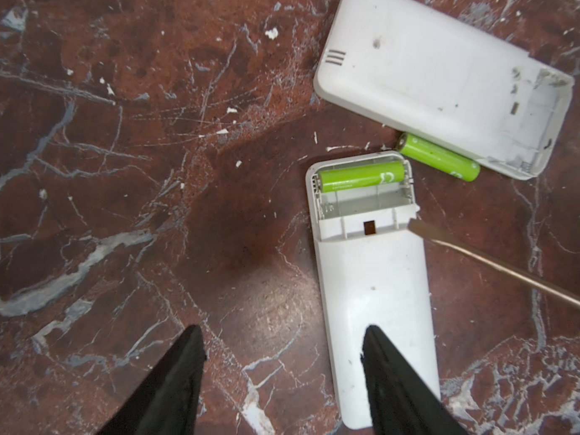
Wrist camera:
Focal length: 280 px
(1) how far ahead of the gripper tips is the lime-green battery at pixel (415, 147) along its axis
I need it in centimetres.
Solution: 7.4 cm.
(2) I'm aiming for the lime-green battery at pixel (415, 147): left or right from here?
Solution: Right.
